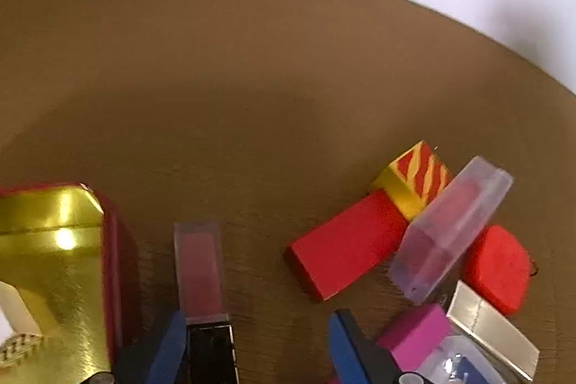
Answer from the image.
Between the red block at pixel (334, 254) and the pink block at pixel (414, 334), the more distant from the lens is the red block.
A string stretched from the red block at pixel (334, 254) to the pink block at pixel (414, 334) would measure 53 mm.
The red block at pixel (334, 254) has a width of 31 mm.
